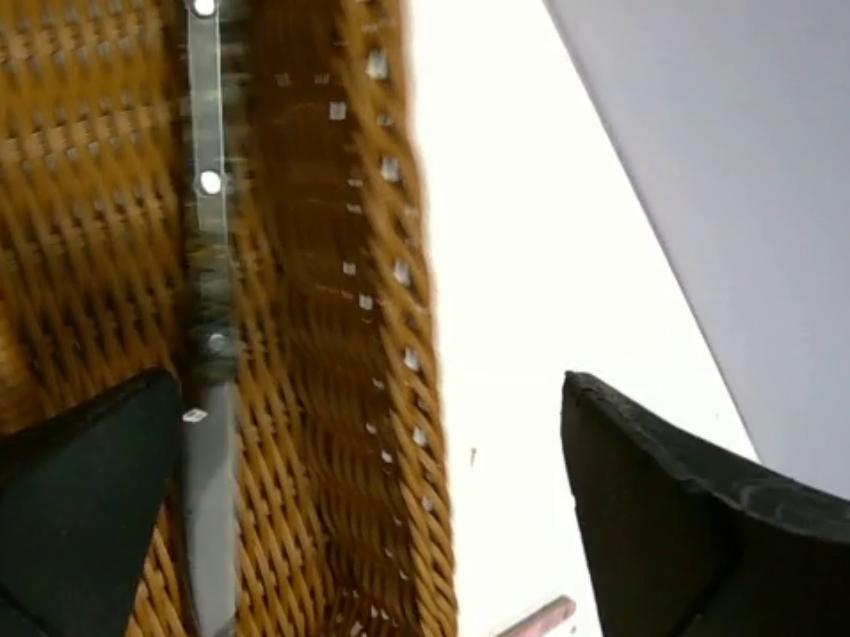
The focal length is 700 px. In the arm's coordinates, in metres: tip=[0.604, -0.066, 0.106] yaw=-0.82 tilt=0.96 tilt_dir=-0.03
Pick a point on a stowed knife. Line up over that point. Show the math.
Stowed knife: at (203, 319)
Spot straight below the gripper: (183, 314)
Offset right in the picture ≈ 0.005 m
Offset up in the picture ≈ -0.002 m
Picture right, in the arm's axes = (cos(yaw), sin(yaw)) = (cos(-0.82), sin(-0.82)) = (0.682, -0.731)
Picture up, in the arm's axes = (-sin(yaw), cos(yaw)) = (0.731, 0.682)
Move = offset right · picture right + offset up · picture up = 0.005 · (0.682, -0.731) + (-0.002) · (0.731, 0.682) = (0.002, -0.005) m
Goal = tip + move = (0.604, -0.066) + (0.002, -0.005) = (0.606, -0.071) m
Distance to move = √(0.002² + (-0.005)²) = 0.005 m
Lined up before the move (within 0.02 m)? 0.005 < 0.02, so yes
